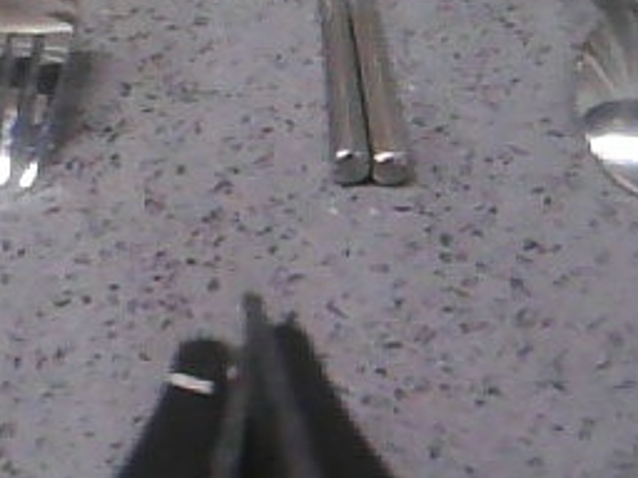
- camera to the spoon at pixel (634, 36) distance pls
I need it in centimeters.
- ~27.8 centimeters
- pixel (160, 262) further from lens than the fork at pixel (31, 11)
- no
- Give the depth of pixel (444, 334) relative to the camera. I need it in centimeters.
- ~20.4 centimeters
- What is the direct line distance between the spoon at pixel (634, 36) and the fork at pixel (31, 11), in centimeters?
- ~13.4 centimeters
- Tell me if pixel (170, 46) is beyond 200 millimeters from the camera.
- yes
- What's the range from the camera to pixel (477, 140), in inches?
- ~9.7 inches
